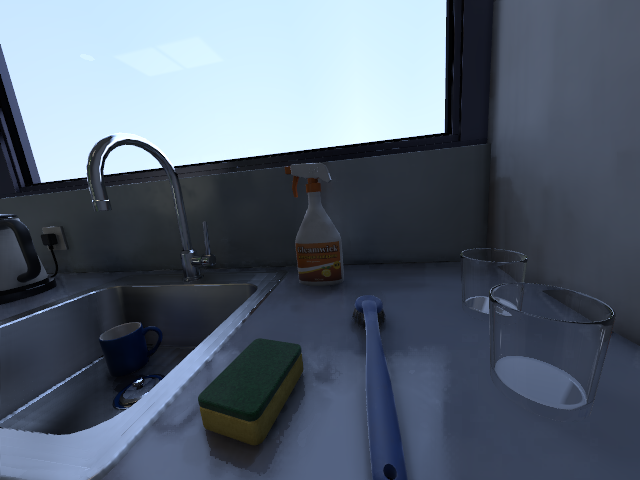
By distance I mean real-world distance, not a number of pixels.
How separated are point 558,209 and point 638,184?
11.2cm

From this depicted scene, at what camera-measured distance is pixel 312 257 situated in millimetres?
515

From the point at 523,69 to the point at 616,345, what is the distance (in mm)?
467

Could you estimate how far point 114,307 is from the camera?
64.8 cm

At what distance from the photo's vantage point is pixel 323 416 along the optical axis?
21.7cm

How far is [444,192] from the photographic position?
59.0cm

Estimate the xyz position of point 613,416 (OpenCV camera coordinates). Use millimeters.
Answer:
(243, 146, 195)

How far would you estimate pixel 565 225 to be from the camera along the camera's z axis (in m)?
0.362

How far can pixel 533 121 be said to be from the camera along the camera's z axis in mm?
417

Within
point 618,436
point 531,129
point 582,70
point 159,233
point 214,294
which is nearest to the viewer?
point 618,436

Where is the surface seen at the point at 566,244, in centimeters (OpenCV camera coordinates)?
(37.8, 0.7, 36.2)

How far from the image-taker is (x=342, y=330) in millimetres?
350

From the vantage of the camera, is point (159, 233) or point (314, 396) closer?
point (314, 396)

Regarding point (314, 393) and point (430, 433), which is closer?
point (430, 433)

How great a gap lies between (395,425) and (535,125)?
52.2 centimetres

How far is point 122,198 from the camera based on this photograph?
2.476ft

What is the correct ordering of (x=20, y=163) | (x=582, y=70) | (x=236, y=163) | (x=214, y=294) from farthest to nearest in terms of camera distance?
1. (x=20, y=163)
2. (x=236, y=163)
3. (x=214, y=294)
4. (x=582, y=70)

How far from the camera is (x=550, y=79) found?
37.6 cm

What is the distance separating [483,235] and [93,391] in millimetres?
961

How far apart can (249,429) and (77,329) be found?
664 mm

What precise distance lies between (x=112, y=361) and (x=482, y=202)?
0.941 meters

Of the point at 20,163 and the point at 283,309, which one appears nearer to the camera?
the point at 283,309

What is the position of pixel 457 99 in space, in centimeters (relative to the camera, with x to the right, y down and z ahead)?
(33.4, -34.1, 57.3)
